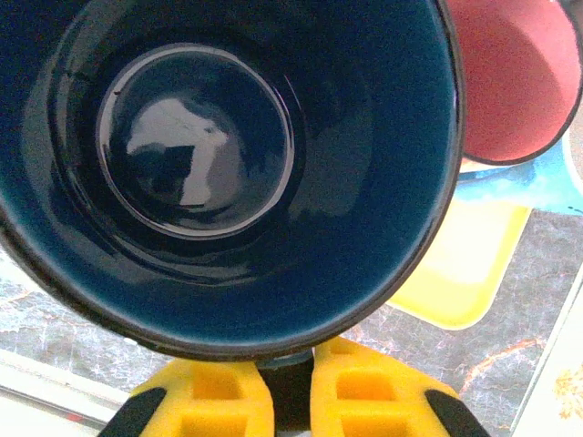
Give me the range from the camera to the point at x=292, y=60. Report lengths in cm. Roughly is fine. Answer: The distance from the camera to the point at x=292, y=60 is 12 centimeters.
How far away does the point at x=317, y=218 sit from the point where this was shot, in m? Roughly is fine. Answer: The estimated depth of the point at x=317, y=218 from the camera is 0.11 meters.
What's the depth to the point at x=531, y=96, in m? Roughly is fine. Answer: The point at x=531, y=96 appears at a camera distance of 0.17 meters.
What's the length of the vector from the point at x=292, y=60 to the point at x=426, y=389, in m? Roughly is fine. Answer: distance from the point at x=292, y=60 to the point at x=426, y=389 is roughly 0.10 meters
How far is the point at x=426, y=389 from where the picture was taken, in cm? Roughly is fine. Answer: The distance between the lens and the point at x=426, y=389 is 6 centimeters.
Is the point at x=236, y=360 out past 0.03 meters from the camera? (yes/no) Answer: Yes.
